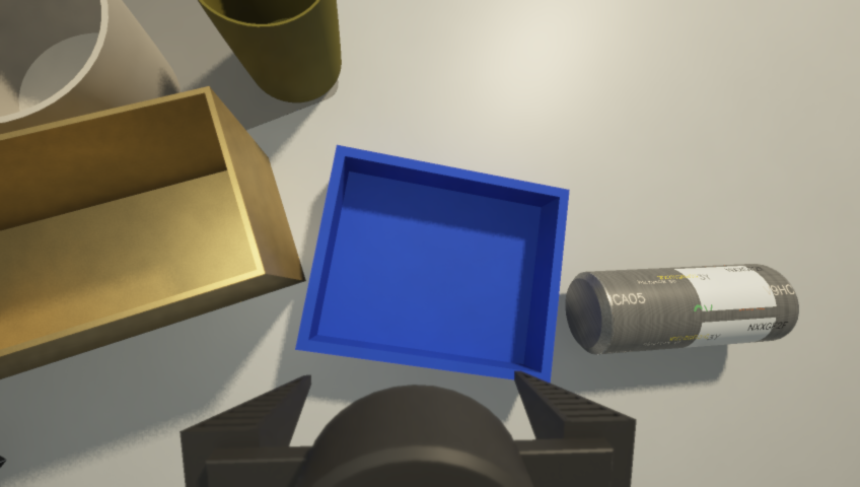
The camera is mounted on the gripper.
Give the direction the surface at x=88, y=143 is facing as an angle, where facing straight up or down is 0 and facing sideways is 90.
90 degrees
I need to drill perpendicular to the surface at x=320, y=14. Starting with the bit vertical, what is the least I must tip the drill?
89 degrees
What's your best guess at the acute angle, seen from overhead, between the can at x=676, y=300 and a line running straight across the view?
3 degrees
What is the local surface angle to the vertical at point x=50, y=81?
90 degrees
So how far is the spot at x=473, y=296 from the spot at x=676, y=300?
123mm
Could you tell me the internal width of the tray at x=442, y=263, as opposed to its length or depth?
111mm
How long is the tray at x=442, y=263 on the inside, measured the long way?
139mm
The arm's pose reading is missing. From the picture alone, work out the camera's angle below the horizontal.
80 degrees
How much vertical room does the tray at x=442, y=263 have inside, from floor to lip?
30mm
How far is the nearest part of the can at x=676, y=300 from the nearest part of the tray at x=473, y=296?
16mm
